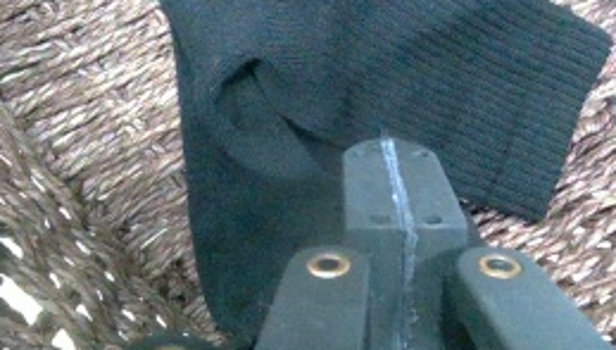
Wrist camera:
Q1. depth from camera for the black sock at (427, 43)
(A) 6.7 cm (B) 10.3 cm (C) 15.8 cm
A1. C

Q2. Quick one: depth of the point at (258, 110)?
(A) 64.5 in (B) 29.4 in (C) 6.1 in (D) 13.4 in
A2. C

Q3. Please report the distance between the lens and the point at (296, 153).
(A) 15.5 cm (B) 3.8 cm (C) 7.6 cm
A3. A

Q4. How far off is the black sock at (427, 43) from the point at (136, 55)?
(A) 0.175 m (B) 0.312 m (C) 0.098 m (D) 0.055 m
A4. C

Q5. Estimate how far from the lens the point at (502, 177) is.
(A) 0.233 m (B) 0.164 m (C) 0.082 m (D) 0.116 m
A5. B

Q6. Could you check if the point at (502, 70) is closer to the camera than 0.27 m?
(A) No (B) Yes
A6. B

